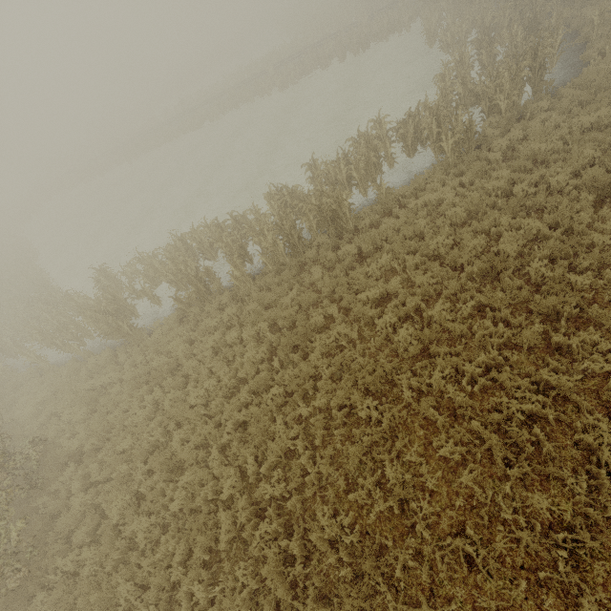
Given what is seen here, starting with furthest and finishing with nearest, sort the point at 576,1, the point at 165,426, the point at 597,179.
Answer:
the point at 576,1, the point at 165,426, the point at 597,179

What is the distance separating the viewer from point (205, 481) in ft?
25.5

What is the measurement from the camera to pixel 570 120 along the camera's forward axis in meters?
9.95

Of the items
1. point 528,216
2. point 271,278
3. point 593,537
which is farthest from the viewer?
point 271,278

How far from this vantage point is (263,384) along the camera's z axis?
28.6 ft

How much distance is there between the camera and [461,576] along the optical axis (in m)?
5.08

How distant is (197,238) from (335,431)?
35.2 ft

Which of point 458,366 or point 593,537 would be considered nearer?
point 593,537

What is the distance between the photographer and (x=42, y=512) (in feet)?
30.1

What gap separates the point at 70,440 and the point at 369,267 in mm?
11542

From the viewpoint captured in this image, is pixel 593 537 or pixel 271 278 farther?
pixel 271 278

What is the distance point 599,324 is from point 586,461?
291cm

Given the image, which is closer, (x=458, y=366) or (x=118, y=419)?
(x=458, y=366)

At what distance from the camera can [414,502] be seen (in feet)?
19.4

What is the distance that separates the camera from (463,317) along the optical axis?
7.76 metres

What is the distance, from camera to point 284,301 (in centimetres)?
1033

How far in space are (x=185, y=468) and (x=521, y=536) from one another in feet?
25.1

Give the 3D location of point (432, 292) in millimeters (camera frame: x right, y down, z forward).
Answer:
(3471, -351, 8320)

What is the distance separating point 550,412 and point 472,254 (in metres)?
4.23

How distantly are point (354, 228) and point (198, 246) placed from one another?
23.3 ft

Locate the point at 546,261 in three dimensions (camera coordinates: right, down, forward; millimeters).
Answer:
(5705, -1051, 7230)

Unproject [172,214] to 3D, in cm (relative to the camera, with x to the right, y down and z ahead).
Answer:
(-962, -658, 2206)
